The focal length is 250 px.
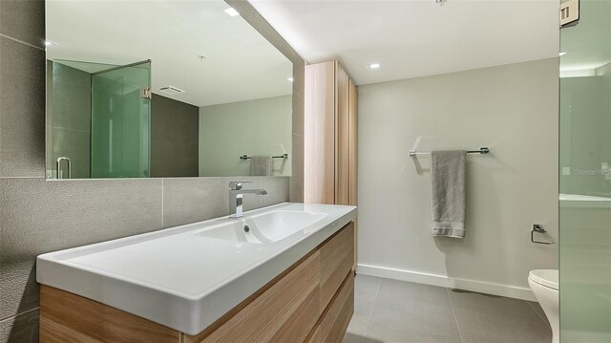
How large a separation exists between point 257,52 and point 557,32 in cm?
205

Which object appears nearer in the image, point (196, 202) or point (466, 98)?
point (196, 202)

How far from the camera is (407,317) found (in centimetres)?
192

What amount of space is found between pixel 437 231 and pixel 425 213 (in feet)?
0.70

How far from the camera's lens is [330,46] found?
1960 mm

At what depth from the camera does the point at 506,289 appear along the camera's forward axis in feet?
7.43

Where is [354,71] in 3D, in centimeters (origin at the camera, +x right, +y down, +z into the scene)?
(47, -96, 243)

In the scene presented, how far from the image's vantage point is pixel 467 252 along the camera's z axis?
2.40m

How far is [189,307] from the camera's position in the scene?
0.40 meters

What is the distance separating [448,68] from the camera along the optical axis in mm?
2377

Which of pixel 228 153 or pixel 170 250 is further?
pixel 228 153

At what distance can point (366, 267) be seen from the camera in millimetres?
2762

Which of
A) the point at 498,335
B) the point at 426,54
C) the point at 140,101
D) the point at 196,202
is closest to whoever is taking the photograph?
the point at 140,101

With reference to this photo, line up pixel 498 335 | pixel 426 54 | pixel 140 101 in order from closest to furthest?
pixel 140 101 < pixel 498 335 < pixel 426 54

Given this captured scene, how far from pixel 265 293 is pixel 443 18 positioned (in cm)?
189

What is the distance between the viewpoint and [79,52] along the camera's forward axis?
2.45 feet

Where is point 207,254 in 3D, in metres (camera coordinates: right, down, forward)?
(-0.24, 0.21, 0.64)

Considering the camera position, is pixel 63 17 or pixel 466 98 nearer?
pixel 63 17

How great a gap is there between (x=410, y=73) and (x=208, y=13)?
6.52 ft

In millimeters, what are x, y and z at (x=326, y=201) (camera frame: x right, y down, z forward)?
(175, 241, 2076)

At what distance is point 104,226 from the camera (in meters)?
0.75

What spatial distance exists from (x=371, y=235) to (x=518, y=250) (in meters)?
1.27

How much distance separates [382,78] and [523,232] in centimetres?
191
